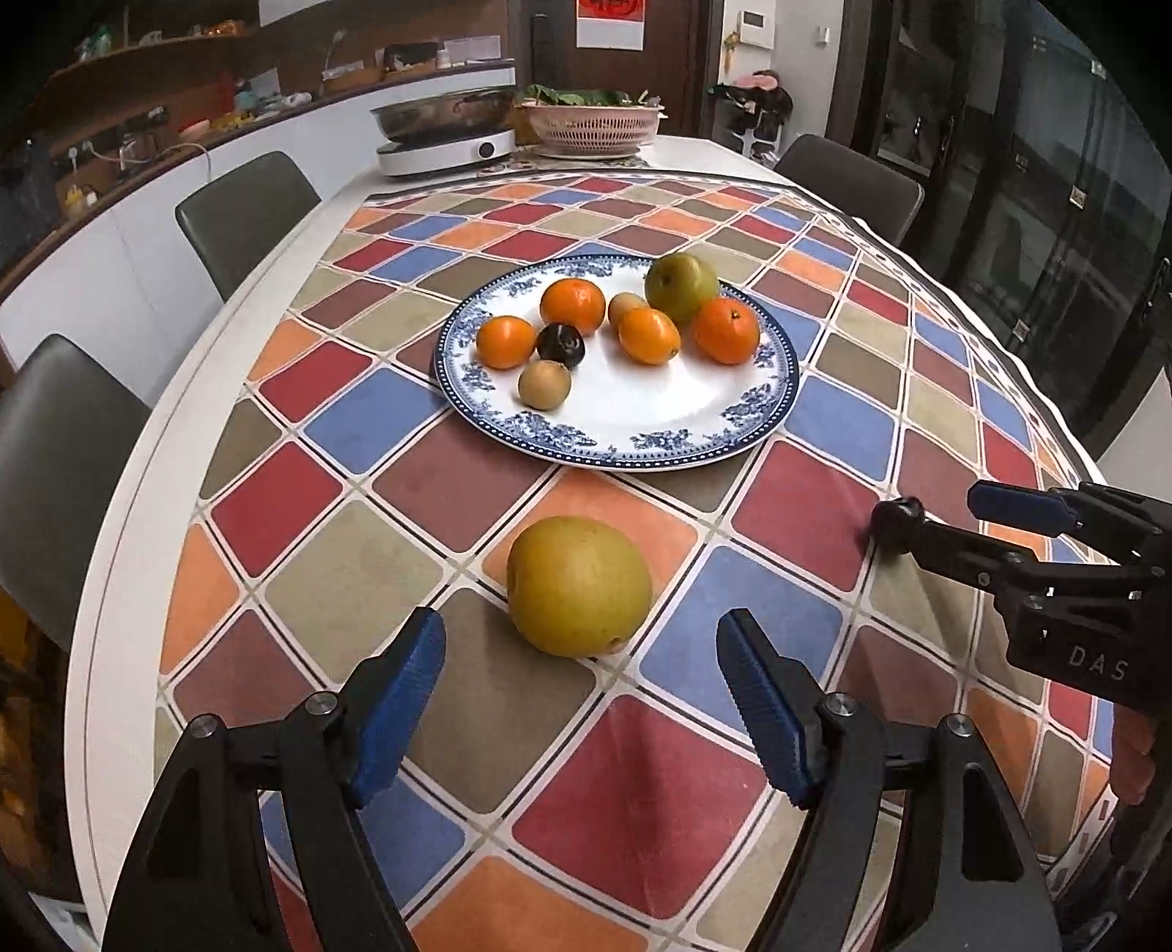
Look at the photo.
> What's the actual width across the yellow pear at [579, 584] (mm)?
around 47 millimeters
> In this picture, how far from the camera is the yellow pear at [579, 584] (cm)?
around 13.0 centimeters
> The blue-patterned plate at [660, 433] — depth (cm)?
around 21.1 centimeters
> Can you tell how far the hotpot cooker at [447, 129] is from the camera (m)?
around 0.514 meters
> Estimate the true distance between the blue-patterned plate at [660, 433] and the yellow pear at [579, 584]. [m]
around 0.106 meters
